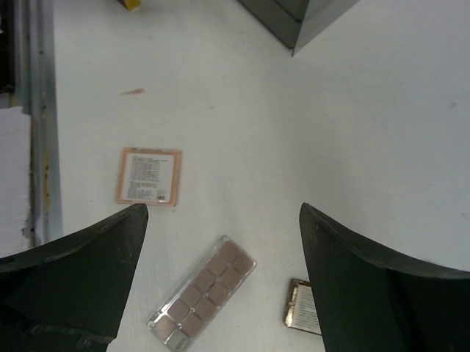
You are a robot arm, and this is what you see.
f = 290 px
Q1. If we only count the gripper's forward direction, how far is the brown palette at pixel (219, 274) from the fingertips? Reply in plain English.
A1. Roughly 3.8 centimeters ahead of the tips.

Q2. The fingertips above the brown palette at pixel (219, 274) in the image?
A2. Yes.

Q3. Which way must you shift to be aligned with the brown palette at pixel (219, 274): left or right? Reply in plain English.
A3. My answer: left.

